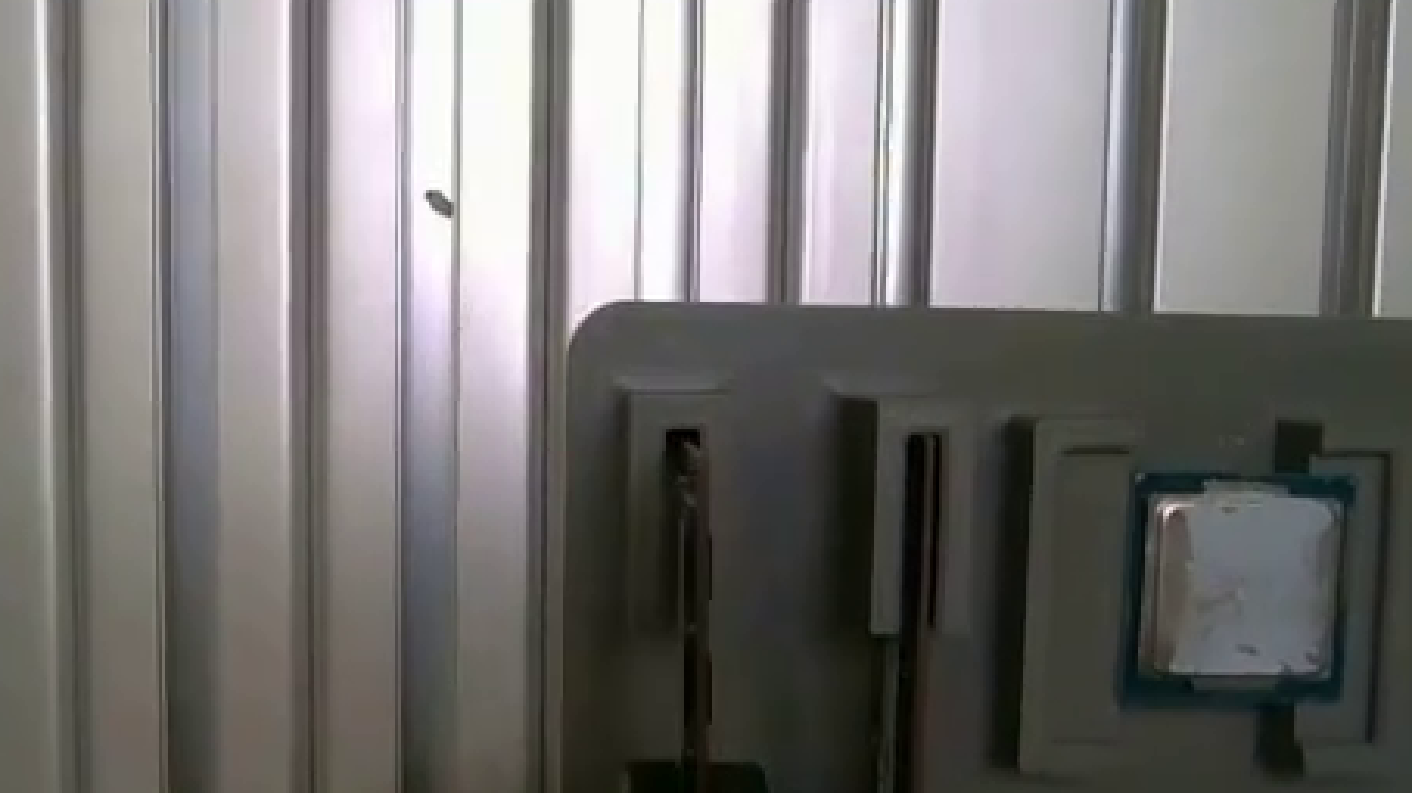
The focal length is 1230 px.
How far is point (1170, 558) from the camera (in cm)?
19.5
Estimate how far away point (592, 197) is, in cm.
20.5
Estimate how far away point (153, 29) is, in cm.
20.0
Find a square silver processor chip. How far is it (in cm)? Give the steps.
Location: (1239, 583)
Edges: (1235, 685), (1246, 486)
Size in the image = √((1246 − 1235)² + (685 − 486)²) = 199 px
Real size ≈ 3.2 cm
Distance = focal length × real size ÷ size in the image = 1230 × 3.2 ÷ 199 = 19.8 cm
